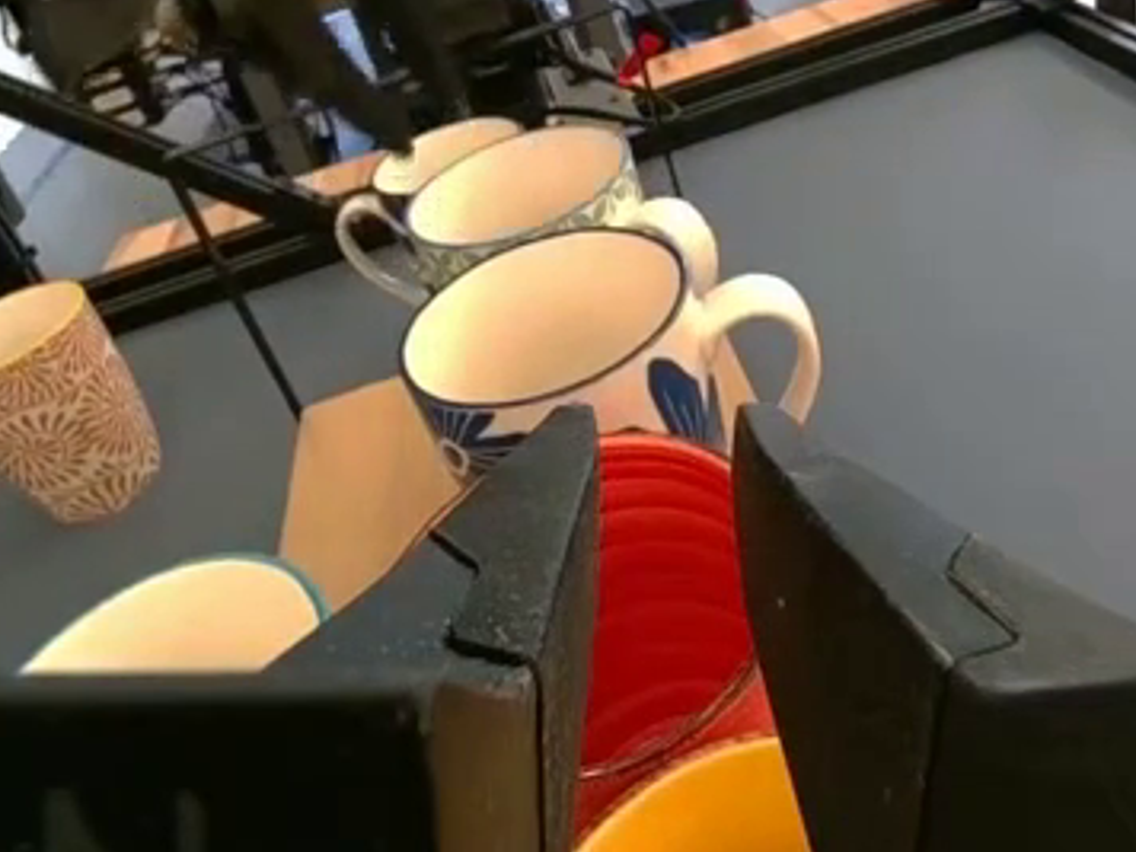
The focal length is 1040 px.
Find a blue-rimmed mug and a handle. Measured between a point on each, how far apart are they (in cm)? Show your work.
Blue-rimmed mug: pixel (575, 323), depth ~ 31.5 cm
Handle: pixel (754, 295), depth ~ 29.4 cm
Offset across the image ~ 5.2 cm
Depth offset = 31.5 - 29.4 = 2.1 cm
Straight-line distance = sqrt(offset across the image**2 + depth offset**2) = sqrt(5.2**2 + 2.1**2) = 5.6 cm
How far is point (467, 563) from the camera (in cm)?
7.1
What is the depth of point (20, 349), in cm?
52.6
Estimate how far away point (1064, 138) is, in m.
0.585
